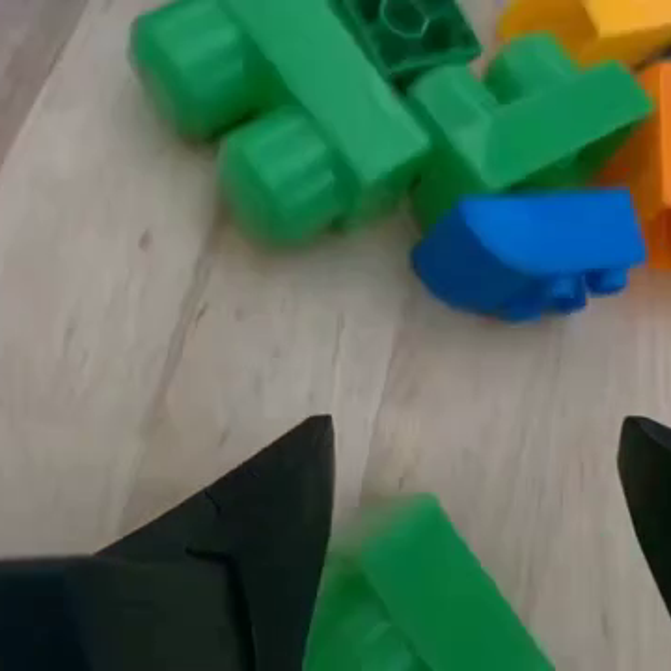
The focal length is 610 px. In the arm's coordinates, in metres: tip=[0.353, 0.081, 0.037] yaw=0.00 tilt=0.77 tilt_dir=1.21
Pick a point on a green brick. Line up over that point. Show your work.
Green brick: pixel (422, 588)
Spot straight below the gripper: (414, 470)
Error right in the image ≈ -0.006 m
Error up in the image ≈ -0.025 m
Image right, in the arm's axes = (cos(yaw), sin(yaw)) = (cos(0.00), sin(0.00)) = (1.000, 0.000)
Image up, in the arm's axes = (-sin(yaw), cos(yaw)) = (0.000, 1.000)
Move = error right * image right + error up * image up = -0.006 * (1.000, 0.000) + (-0.025) * (0.000, 1.000) = (-0.006, -0.025) m
Goal = tip + move = (0.353, 0.081) + (-0.006, -0.025) = (0.347, 0.056) m
Distance to move = sqrt((-0.006)^2 + (-0.025)^2) = 0.026 m
Already lined up (within 0.02 m)? 0.026 >= 0.02, so no
